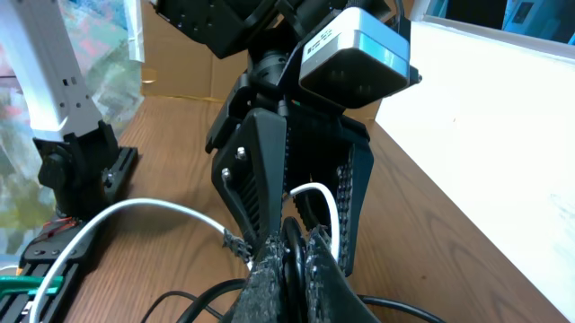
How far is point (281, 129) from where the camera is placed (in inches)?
6.23

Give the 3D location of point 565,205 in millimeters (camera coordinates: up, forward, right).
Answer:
(-77, 481, 468)

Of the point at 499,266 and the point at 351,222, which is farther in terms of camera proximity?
the point at 499,266

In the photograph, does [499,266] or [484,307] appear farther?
[499,266]

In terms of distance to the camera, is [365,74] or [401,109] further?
[401,109]

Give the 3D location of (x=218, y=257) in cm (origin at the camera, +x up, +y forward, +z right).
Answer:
(-15.2, 45.1, -10.2)

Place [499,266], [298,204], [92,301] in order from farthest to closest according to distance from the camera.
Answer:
[499,266] → [92,301] → [298,204]

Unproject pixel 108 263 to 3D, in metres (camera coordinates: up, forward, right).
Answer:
(-0.147, 0.410, -0.250)

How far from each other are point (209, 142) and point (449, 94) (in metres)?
0.738

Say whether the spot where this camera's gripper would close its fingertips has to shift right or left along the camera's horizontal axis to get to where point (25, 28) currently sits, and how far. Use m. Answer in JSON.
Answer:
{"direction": "left", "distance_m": 0.263}

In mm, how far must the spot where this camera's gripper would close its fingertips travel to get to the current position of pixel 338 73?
96

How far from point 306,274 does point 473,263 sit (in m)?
0.600

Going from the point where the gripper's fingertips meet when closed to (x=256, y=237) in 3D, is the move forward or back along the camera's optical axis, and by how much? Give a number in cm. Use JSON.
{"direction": "forward", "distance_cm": 6.1}

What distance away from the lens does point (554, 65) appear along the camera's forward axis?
512 millimetres

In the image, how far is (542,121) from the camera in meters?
0.525

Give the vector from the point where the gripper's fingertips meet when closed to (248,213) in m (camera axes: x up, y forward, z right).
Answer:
(0.004, 0.074, -0.021)

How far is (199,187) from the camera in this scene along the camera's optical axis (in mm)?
585

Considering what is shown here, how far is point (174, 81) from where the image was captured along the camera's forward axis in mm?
926

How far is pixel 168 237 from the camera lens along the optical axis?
1.534ft

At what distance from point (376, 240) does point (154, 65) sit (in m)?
0.807

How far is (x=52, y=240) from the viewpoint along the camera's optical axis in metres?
0.391

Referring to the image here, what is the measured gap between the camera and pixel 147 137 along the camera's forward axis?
0.709 metres

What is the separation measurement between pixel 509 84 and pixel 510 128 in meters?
0.091

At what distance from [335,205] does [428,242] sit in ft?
1.583

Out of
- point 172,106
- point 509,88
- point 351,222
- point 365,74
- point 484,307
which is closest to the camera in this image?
point 365,74

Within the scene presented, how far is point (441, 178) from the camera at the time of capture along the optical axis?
74.5 centimetres

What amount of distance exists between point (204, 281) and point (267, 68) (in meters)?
0.325
